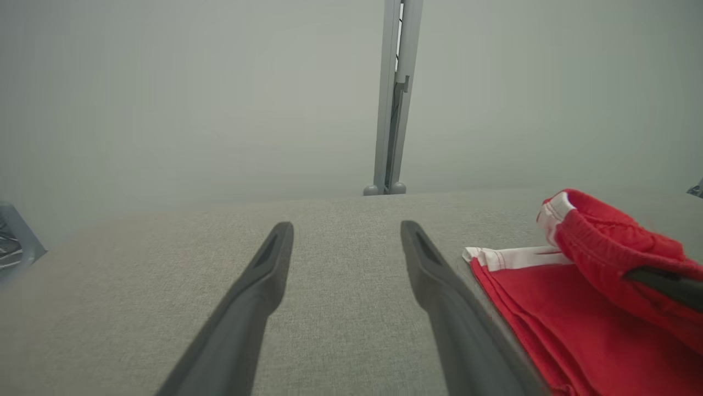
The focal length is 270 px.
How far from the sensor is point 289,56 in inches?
21.75

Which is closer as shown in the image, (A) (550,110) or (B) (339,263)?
(B) (339,263)

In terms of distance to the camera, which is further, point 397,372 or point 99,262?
point 99,262

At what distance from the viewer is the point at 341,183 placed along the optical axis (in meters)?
0.72

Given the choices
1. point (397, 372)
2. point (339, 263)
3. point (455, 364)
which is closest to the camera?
point (455, 364)

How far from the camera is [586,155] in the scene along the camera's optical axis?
2.403ft

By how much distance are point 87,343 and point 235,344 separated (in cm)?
25.0

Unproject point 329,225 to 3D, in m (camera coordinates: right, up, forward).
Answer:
(-0.029, -0.022, 0.349)

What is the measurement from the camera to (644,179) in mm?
780

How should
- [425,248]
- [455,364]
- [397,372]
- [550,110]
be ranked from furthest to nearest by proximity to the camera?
[550,110]
[397,372]
[425,248]
[455,364]

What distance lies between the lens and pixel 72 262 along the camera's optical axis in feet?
0.97

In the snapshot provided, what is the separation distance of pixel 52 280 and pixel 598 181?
1.18 m

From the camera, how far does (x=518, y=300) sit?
9.06 inches

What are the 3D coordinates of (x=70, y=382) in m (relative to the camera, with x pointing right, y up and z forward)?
(-0.203, -0.126, 0.179)

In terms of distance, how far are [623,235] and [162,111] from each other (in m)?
0.78

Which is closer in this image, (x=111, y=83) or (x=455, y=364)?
(x=455, y=364)

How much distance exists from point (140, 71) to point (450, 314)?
72.3 cm

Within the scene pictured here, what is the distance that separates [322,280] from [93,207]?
77.6cm

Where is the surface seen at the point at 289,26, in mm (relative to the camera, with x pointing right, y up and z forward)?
(-125, 360, 525)

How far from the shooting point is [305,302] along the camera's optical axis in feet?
0.78

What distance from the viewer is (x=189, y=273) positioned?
27.1 cm

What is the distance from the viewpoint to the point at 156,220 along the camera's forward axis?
370 millimetres

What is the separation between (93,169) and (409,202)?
748mm
